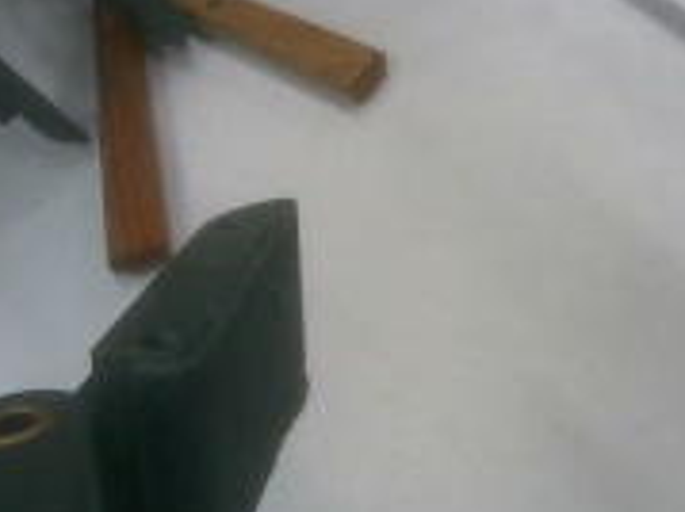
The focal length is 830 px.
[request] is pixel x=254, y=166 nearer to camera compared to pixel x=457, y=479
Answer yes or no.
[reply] No
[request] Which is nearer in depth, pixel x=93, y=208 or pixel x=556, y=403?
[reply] Pixel x=556, y=403 is in front.
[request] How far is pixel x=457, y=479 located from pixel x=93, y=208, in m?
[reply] Around 0.135 m, point to point.
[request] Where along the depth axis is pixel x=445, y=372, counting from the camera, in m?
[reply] Roughly 0.192 m.
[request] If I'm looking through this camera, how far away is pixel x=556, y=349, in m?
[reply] 0.185 m.
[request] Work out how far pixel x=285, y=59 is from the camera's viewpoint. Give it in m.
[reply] Somewhere near 0.241 m.
